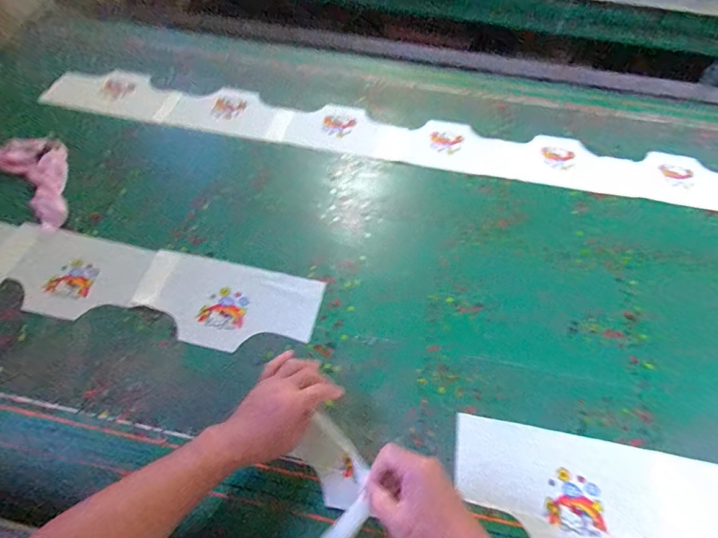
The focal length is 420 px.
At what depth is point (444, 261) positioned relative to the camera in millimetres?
793

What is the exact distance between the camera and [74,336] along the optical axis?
69.6cm

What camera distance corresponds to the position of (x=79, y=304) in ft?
2.398

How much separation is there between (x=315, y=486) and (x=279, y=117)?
79.8 cm

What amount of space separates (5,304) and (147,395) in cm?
32.6

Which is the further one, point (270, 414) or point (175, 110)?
point (175, 110)

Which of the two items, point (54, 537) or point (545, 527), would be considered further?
point (545, 527)

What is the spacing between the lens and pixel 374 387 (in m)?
0.665

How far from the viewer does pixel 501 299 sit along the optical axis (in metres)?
0.758

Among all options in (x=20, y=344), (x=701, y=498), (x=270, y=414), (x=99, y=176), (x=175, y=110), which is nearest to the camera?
(x=270, y=414)

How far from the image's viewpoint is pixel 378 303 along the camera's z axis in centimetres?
74.5

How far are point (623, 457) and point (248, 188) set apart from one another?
0.822 metres

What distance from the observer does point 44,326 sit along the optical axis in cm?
70.1

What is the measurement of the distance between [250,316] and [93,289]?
11.39 inches

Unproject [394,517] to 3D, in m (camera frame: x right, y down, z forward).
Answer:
(0.036, 0.256, 0.426)

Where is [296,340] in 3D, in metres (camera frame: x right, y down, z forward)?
(-0.106, 0.120, 0.699)

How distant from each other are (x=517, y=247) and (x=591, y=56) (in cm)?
121.2

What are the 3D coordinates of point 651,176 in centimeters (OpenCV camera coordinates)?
(65.0, -20.5, 94.5)

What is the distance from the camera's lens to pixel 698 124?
3.374 ft

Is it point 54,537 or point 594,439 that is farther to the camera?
point 594,439

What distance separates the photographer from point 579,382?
68.3 cm

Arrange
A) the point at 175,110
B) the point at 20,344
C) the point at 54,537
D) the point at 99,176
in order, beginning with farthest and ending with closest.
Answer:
1. the point at 175,110
2. the point at 99,176
3. the point at 20,344
4. the point at 54,537

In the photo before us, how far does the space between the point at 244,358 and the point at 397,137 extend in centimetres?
61.3
